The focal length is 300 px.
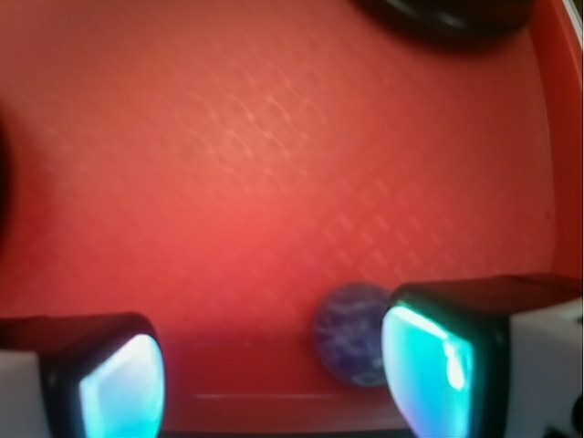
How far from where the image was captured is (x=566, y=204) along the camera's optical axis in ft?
0.327

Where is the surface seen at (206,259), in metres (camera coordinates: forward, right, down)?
(0.092, -0.022, 0.011)

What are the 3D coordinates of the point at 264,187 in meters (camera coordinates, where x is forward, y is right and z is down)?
(0.096, -0.004, -0.011)

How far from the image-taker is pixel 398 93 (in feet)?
0.331

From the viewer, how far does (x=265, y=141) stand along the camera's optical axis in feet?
0.317

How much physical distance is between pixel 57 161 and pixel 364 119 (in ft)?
0.329

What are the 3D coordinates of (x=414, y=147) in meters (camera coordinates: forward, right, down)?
(0.100, 0.047, -0.026)

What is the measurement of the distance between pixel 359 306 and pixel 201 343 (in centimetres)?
4.9

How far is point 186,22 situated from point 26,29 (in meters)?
0.058

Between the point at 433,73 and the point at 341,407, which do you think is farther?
the point at 433,73

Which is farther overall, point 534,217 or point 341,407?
point 534,217

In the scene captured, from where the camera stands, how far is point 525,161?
0.103 meters

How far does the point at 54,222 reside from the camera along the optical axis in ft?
0.293

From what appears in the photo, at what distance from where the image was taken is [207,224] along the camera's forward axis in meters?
0.093

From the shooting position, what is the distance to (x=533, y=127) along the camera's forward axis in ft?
0.343

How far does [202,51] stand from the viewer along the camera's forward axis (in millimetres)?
97

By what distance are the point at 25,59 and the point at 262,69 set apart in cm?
8.1

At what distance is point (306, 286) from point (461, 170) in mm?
67

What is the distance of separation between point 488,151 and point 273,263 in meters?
0.086

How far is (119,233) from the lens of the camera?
91 millimetres
